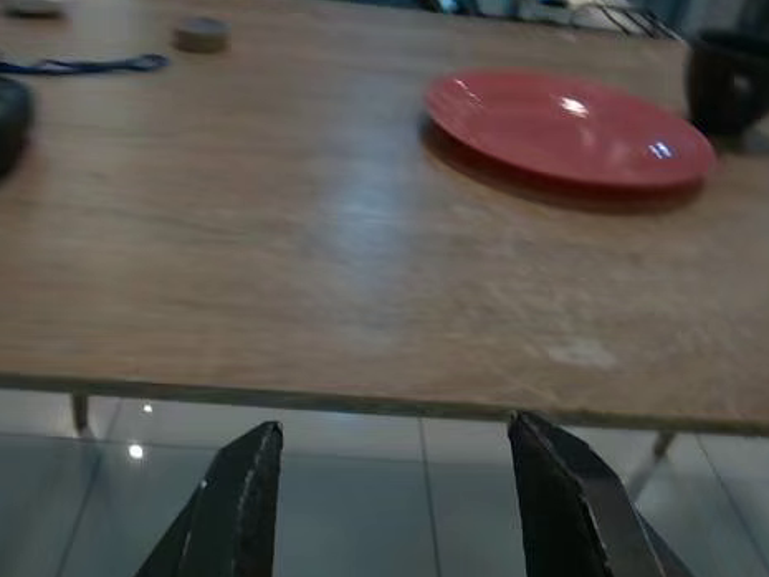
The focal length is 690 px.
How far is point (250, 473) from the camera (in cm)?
9.1
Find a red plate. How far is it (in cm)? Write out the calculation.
Position in the image: (563, 129)
Endpoints: (428, 108), (714, 154)
Apparent span = √((714 − 428)² + (154 − 108)²) = 290 px
Real span ≈ 20.6 cm
Distance = focal length × real span ÷ apparent span = 690 × 20.6 ÷ 290 = 49.0 cm
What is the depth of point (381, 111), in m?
0.51
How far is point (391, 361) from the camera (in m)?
0.28
